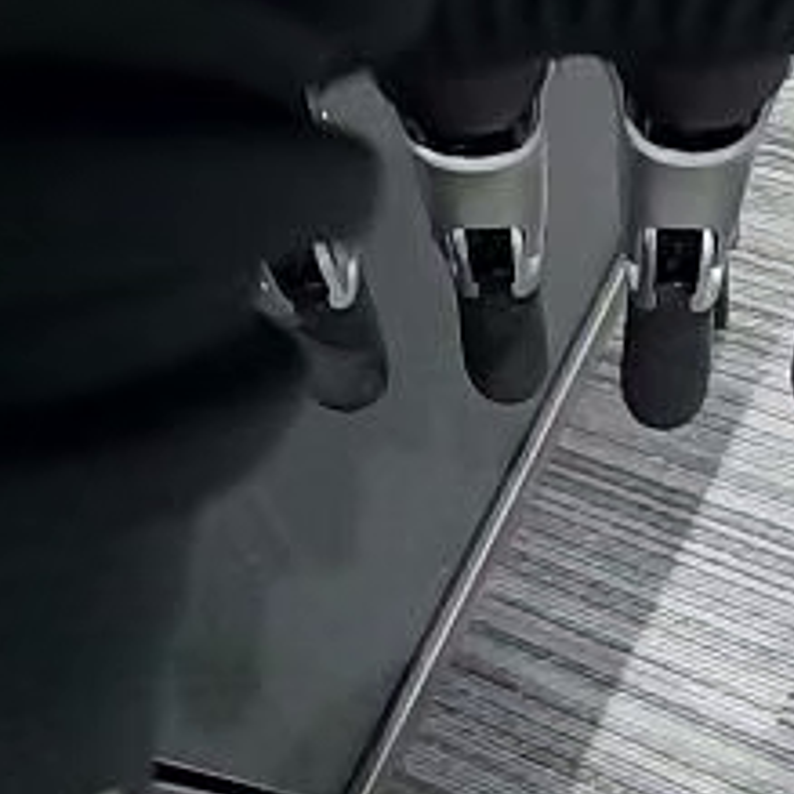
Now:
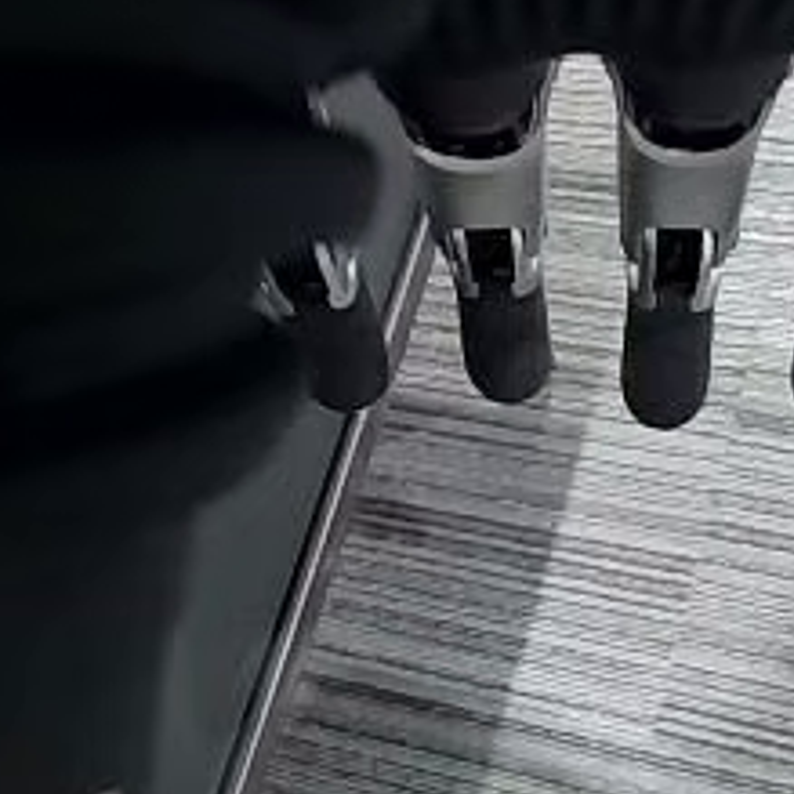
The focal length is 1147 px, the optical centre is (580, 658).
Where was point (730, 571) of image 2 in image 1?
out of view
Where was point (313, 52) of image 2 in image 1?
on the gripper
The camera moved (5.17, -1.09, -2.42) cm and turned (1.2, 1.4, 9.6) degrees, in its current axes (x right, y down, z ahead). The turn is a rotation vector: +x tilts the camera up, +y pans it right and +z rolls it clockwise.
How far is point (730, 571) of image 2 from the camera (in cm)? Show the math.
Match in image 1: out of view, so can't triangulate
Estimated depth ≈ 61.6 cm
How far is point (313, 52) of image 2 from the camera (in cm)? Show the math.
Match in image 1: it moves with the camera, so can't triangulate
Estimated depth ≈ 5.8 cm
